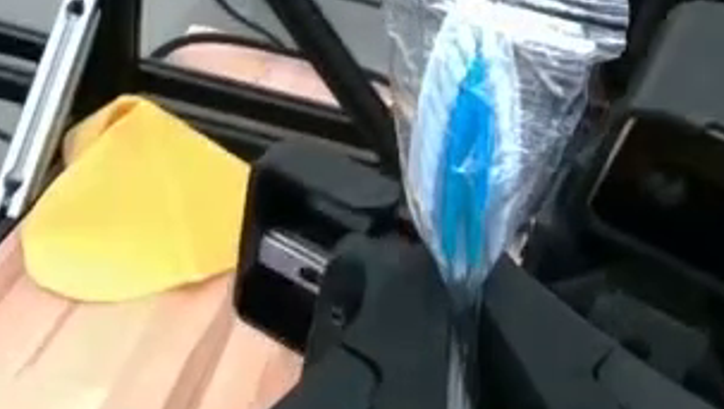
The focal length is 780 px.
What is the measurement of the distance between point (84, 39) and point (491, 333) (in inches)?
18.38

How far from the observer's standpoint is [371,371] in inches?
2.76

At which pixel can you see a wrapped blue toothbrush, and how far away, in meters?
(457,144), 0.096 meters

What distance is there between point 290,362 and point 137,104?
6.46 inches

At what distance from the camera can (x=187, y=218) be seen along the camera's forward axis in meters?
0.444

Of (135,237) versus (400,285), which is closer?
(400,285)

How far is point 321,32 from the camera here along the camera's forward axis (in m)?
0.483

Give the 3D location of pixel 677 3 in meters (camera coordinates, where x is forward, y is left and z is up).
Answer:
(0.198, -0.083, 0.053)

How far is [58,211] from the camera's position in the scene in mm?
448

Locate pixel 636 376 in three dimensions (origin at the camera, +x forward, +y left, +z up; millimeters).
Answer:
(69, -24, -15)

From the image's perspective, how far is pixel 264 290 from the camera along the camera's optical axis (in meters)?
0.202

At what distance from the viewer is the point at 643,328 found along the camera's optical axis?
173mm

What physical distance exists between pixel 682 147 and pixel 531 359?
89 millimetres

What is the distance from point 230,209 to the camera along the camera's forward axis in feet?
1.511

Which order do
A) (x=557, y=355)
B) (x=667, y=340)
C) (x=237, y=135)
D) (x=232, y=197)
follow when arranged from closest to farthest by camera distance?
1. (x=557, y=355)
2. (x=667, y=340)
3. (x=232, y=197)
4. (x=237, y=135)

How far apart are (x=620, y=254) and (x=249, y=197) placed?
87mm

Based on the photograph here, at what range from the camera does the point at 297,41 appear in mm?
486
